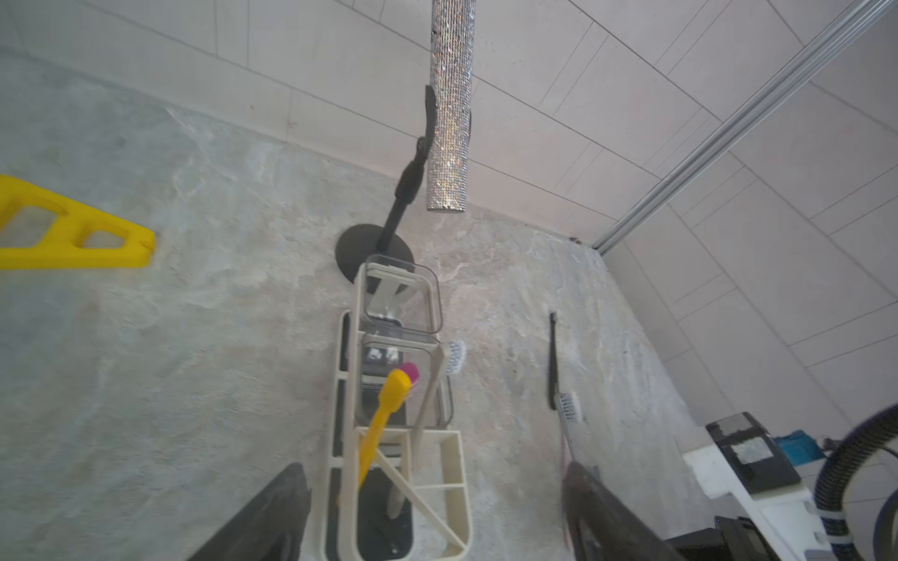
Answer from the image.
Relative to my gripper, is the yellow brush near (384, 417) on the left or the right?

left

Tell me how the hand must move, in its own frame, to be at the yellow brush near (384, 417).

30 millimeters left, 51 millimeters down, 67 millimeters forward

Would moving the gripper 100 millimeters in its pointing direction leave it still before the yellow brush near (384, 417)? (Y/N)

N

